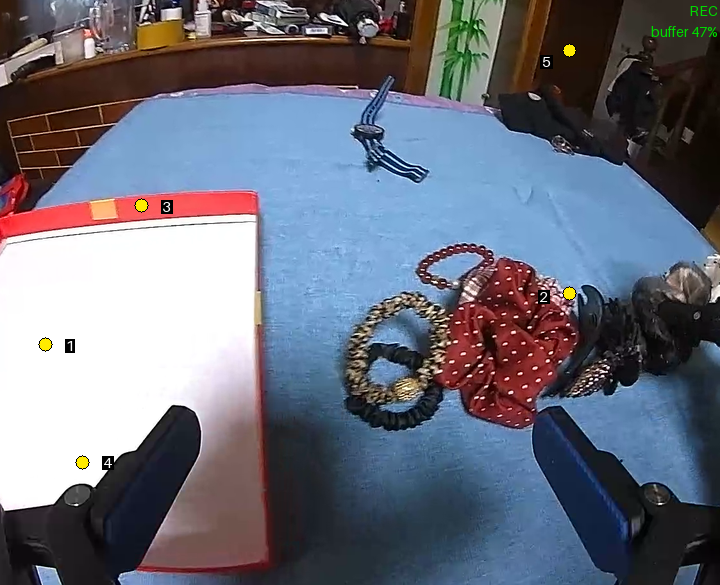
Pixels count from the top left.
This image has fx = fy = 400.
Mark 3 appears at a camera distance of 28.0 centimeters.
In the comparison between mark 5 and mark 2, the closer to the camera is mark 2.
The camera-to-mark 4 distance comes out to 15.2 centimeters.
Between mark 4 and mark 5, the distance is 493.3 centimeters.
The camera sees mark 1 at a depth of 19.3 centimeters.
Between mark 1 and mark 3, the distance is 13.8 centimeters.
